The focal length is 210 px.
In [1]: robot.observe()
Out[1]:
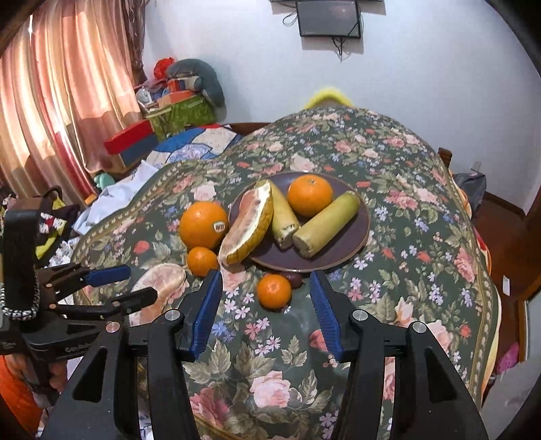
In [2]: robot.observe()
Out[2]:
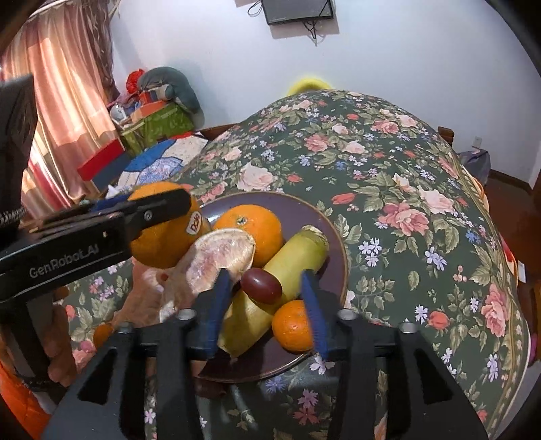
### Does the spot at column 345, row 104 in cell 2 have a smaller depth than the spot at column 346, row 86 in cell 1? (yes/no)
Yes

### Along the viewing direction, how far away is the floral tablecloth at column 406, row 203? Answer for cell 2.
8.2in

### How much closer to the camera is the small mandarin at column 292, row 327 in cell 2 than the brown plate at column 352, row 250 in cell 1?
4.5in

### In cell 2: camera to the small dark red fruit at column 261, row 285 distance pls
4.5in

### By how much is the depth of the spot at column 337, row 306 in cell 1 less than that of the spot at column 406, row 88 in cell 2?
30.4in

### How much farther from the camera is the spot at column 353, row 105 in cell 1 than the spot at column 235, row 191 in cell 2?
36.1in

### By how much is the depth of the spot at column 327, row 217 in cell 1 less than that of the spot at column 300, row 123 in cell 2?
6.6in

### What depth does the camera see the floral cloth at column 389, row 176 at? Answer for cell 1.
13.8in

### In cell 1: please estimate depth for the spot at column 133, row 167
37.5in

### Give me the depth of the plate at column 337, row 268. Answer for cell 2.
6.1in

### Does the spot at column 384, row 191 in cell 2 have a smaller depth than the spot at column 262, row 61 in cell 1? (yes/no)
Yes

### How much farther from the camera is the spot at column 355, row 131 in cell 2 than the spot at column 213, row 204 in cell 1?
4.1in

